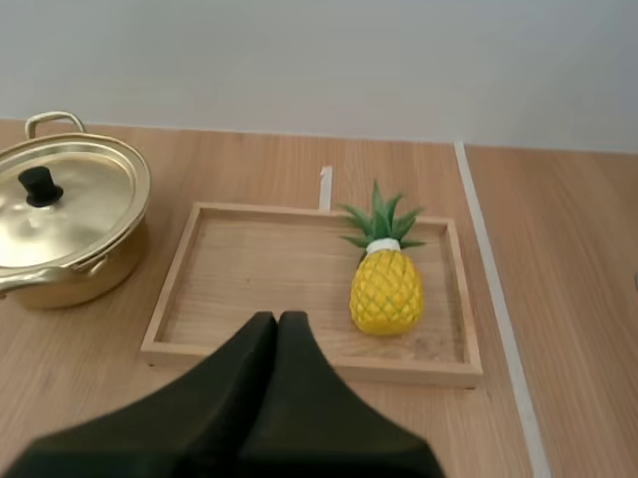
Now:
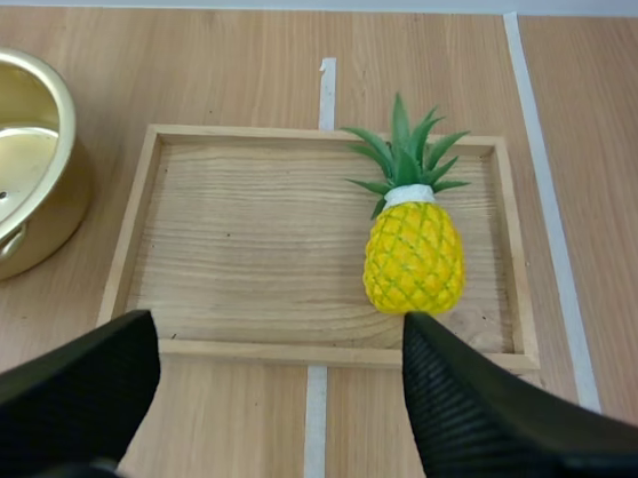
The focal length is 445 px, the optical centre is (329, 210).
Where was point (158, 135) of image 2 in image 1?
[201, 209]
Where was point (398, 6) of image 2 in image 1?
[378, 135]
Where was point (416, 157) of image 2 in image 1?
[388, 218]
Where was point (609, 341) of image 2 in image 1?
[540, 365]
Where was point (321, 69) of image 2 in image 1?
[321, 173]
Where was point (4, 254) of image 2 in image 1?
[92, 272]
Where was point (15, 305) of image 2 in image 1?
[76, 327]
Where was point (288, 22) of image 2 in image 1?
[298, 142]
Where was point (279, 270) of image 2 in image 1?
[286, 305]
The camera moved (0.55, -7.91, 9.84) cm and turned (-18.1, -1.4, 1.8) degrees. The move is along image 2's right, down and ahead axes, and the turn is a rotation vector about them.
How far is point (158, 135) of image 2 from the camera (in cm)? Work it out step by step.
Same point in image 1: (201, 209)
Lens distortion: small
With the camera's turn undone = (201, 209) rotated by (18.1, 1.4, -1.8) degrees = (204, 68)
Disparity in y = 68 − 135 = -67 px
Pixels from centre = 68 − 210 = -142 px
Depth = (focal length × move down − pixels from centre × move ahead) ÷ disparity = (445 × (-7.91) − (-142) × 9.84) ÷ (-67) = (-3519.95 − (-1397.28)) ÷ (-67) = -2122.67 ÷ (-67) = 31.7 cm
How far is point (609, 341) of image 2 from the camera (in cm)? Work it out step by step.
Same point in image 1: (540, 365)
Lens distortion: small
With the camera's turn undone = (540, 365) rotated by (18.1, 1.4, -1.8) degrees = (544, 213)
Disparity in y = 213 − 341 = -128 px
Pixels from centre = 213 − 210 = 3 px
Depth = (focal length × move down − pixels from centre × move ahead) ÷ disparity = (445 × (-7.91) − 3 × 9.84) ÷ (-128) = (-3519.95 − 29.52) ÷ (-128) = -3549.47 ÷ (-128) = 27.7 cm
